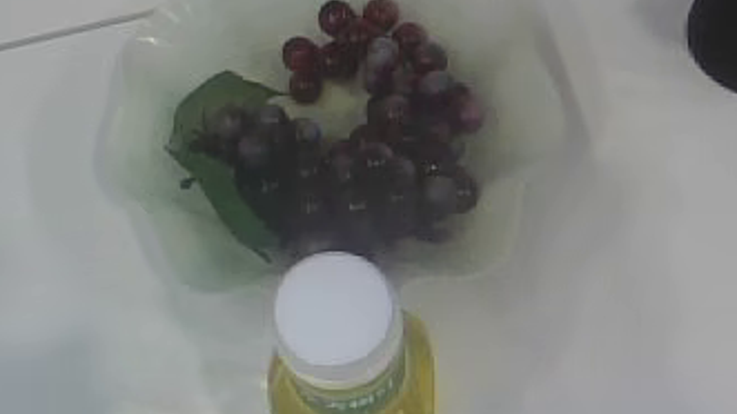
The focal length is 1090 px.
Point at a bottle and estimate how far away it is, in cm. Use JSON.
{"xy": [352, 366], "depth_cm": 33.2}
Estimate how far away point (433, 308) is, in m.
0.546
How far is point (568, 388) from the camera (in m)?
0.520
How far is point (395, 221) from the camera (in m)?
0.510
